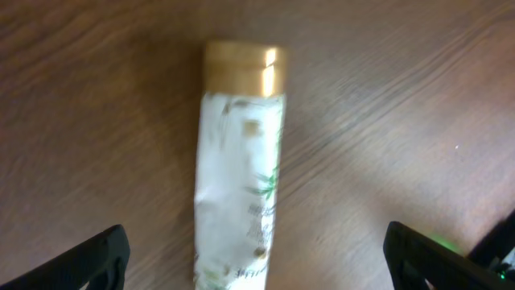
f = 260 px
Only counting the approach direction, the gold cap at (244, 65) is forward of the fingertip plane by 68 mm.
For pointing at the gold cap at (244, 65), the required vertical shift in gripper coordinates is up.
